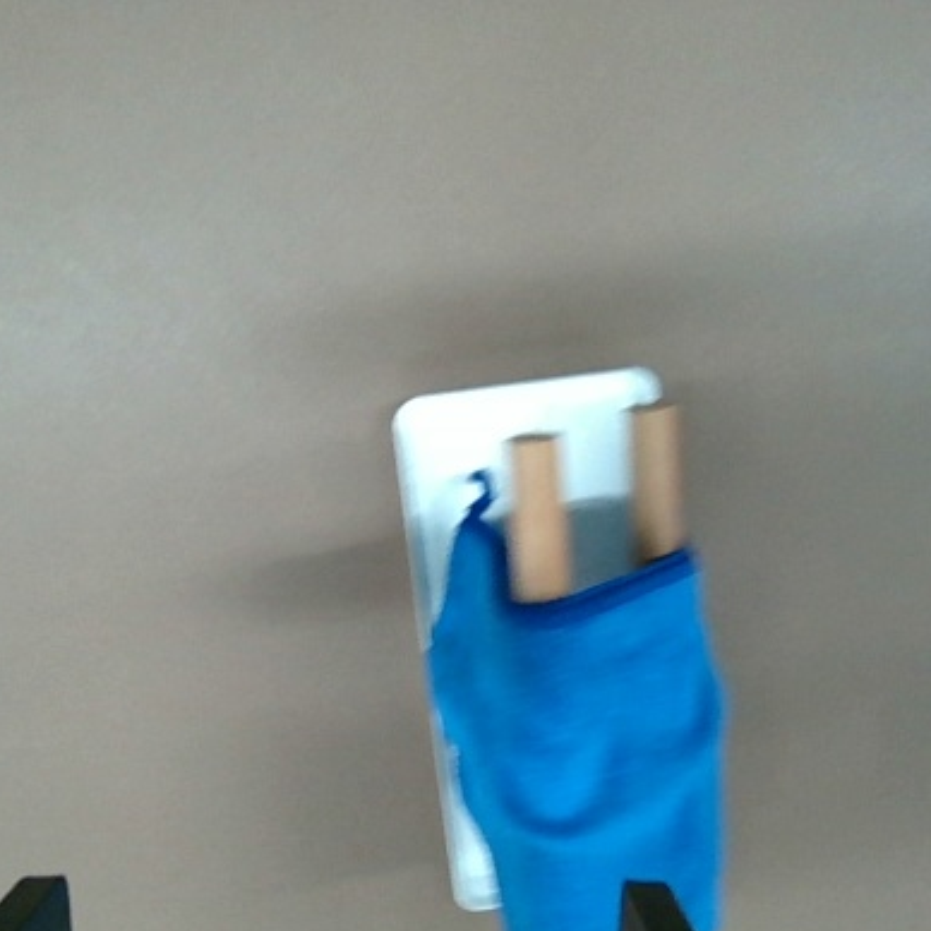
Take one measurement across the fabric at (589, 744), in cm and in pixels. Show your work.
True size: about 9.1 cm
Edges: (459, 770), (720, 718)
Size in the image = sqrt((720 - 459)^2 + (770 - 718)^2) = 266 px
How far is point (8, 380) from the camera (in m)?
0.380
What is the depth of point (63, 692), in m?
0.417
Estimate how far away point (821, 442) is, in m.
0.396
